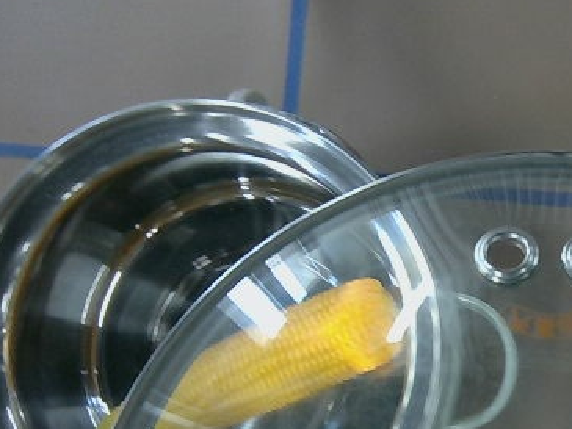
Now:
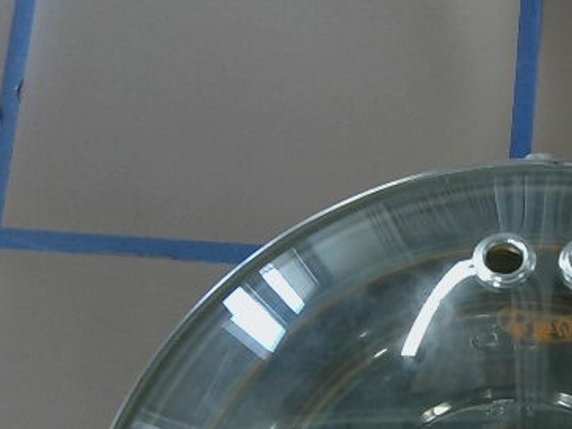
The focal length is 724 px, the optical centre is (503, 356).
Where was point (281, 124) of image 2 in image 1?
[126, 67]
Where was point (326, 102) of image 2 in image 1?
[158, 51]
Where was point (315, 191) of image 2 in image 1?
hidden
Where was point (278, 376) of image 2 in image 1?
[79, 222]
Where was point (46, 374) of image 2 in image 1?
out of view
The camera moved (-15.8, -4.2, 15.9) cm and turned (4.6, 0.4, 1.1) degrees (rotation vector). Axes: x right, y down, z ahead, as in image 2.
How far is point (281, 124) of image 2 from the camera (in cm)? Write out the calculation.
Same point in image 1: (126, 67)
Lens distortion: small
With the camera's turn undone = (126, 67) rotated by (-4.6, -0.4, -1.1) degrees = (125, 139)
Parallax in x = 125 - 281 = -156 px
Pixels from centre = 125 - 503 = -378 px
Depth = (focal length * move right - pixels from centre * move ahead) / parallax = (724 * (-15.8) - (-378) * 15.9) / (-156) = (-11439.2 - (-6010.2)) / (-156) = -5429 / (-156) = 34.8 cm
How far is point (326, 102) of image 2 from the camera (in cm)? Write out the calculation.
Same point in image 1: (158, 51)
Lens distortion: small
With the camera's turn undone = (158, 51) rotated by (-4.6, -0.4, -1.1) degrees = (157, 123)
Parallax in x = 157 - 326 = -169 px
Pixels from centre = 157 - 503 = -346 px
Depth = (focal length * move right - pixels from centre * move ahead) / parallax = (724 * (-15.8) - (-346) * 15.9) / (-169) = (-11439.2 - (-5501.4)) / (-169) = -5937.8 / (-169) = 35.1 cm
